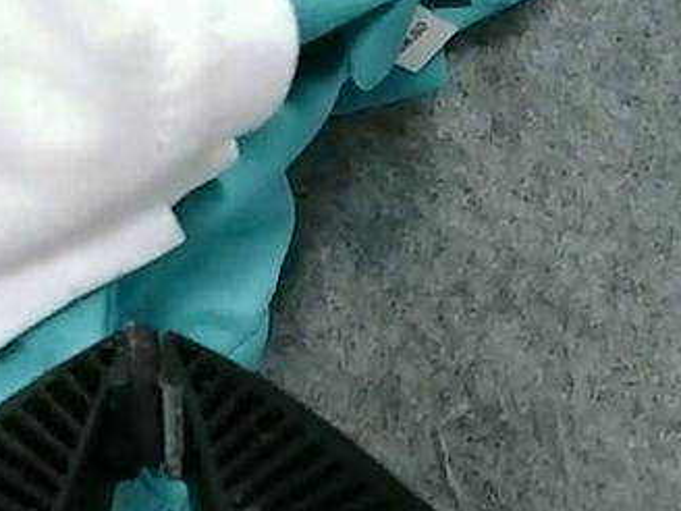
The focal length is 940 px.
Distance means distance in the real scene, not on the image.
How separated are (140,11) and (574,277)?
0.520 feet

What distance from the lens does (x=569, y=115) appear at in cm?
24.5

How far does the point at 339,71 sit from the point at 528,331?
0.094 metres

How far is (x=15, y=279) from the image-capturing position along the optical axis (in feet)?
0.399

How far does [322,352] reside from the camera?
0.206 metres

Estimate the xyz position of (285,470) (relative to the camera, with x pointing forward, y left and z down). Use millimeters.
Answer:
(100, 6, 22)

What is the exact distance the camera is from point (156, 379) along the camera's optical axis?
0.121 m

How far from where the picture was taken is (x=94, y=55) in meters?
0.099

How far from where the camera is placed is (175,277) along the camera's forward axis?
15.5 cm

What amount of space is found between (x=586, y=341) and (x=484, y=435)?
35 mm

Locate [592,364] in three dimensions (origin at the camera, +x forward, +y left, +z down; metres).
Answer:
(0.231, -0.057, 0.025)

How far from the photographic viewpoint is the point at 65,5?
0.096m

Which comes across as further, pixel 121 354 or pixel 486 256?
pixel 486 256

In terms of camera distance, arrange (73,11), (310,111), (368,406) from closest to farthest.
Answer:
(73,11)
(310,111)
(368,406)

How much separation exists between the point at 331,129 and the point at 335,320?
0.146 ft

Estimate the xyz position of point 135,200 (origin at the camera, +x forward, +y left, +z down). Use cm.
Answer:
(11.4, 2.5, -0.7)

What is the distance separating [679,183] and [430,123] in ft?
0.224

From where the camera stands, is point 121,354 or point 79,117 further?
point 121,354

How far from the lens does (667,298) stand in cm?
24.3

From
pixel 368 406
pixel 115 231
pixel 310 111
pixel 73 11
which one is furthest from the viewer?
pixel 368 406

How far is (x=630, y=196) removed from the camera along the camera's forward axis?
0.246 m

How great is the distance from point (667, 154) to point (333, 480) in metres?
0.182

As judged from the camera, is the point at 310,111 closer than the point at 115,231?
No
